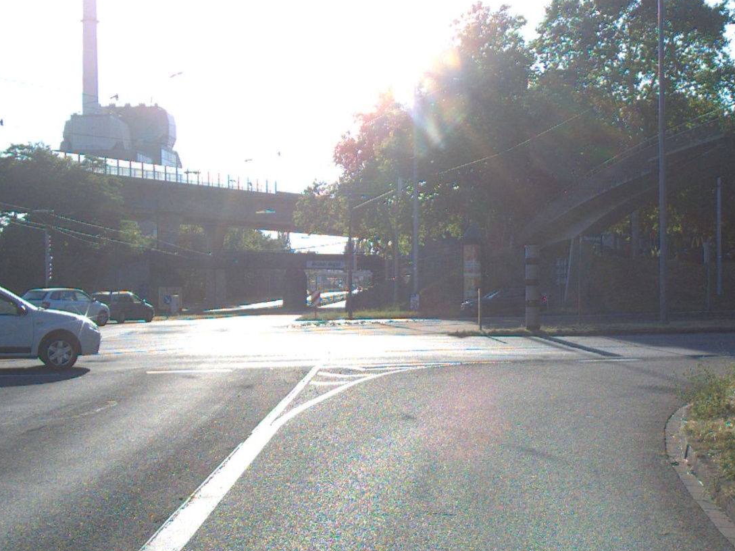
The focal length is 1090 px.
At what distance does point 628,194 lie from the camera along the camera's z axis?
57783 mm

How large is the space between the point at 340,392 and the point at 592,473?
6.89m

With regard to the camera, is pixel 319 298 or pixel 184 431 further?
pixel 319 298

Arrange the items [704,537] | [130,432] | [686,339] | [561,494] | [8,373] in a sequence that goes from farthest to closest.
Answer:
[686,339] > [8,373] > [130,432] > [561,494] > [704,537]

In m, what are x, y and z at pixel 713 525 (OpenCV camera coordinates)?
(2.29, 1.58, 7.10)

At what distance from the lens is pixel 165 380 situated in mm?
17826

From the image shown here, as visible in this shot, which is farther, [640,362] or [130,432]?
[640,362]

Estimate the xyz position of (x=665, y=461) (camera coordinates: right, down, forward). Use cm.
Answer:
(267, 159, 961)

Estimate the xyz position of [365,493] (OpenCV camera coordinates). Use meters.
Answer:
(-0.01, 1.53, 8.00)

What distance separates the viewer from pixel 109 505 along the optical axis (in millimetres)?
7750

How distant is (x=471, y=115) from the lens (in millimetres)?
78203

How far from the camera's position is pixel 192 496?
8.02 m

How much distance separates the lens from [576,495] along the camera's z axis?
8125 millimetres

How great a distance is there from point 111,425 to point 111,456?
246 centimetres

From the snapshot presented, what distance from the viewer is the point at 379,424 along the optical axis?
39.6 feet

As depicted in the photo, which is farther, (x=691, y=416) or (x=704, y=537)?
(x=691, y=416)

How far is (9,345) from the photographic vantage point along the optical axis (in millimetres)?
19358

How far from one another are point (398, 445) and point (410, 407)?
3.44 metres

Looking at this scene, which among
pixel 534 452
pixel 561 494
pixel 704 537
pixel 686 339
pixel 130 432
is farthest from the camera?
pixel 686 339

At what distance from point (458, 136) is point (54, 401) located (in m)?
63.2

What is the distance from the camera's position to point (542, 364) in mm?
20824

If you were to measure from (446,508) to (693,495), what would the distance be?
1.98 m

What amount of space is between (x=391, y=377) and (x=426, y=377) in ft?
1.93
